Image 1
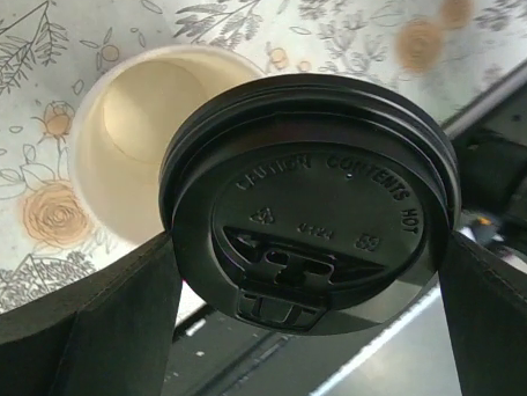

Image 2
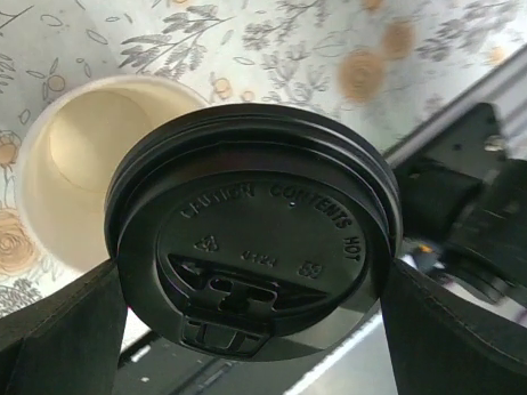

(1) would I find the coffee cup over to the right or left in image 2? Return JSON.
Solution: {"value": "left"}
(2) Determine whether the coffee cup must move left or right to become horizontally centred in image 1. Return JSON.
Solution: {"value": "right"}
